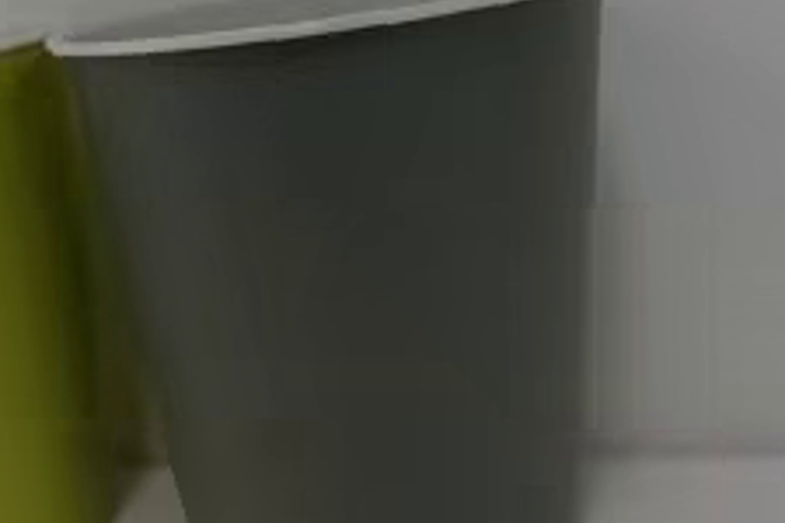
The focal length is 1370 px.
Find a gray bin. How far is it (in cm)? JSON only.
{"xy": [361, 280], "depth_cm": 44.8}
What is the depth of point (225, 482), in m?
0.510
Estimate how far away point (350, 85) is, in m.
0.415
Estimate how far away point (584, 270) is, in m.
0.500
